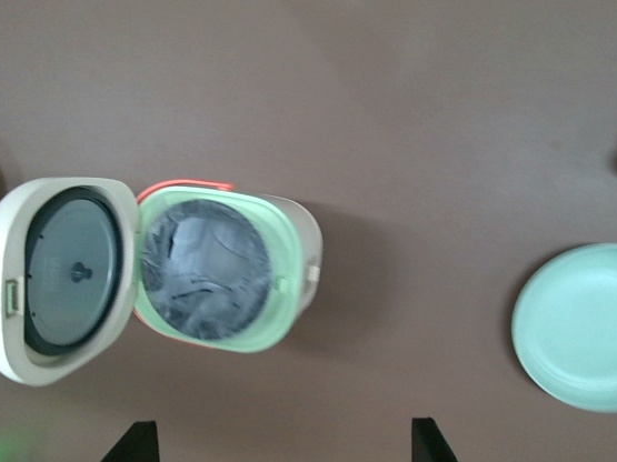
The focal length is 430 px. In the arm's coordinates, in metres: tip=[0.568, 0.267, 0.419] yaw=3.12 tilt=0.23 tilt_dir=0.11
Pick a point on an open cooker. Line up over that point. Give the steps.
Open cooker: at (218, 272)
Where the gripper would land: (384, 257)
Error right in the picture ≈ -0.138 m
Error up in the picture ≈ 0.010 m (measured parallel to the ground, though from here the point appears below the landing spot)
Picture right, in the arm's axes = (cos(yaw), sin(yaw)) = (cos(3.12), sin(3.12)) = (-1.000, 0.022)
Picture up, in the arm's axes = (-sin(yaw), cos(yaw)) = (-0.022, -1.000)
Move = error right × picture right + error up × picture up = -0.138 × (-1.000, 0.022) + 0.010 × (-0.022, -1.000) = (0.138, -0.013) m
Goal = tip + move = (0.568, 0.267) + (0.138, -0.013) = (0.706, 0.254) m
Distance to move = √(0.138² + (-0.013)²) = 0.139 m
Lined up already (within 0.02 m)? 0.139 ≥ 0.02, so no
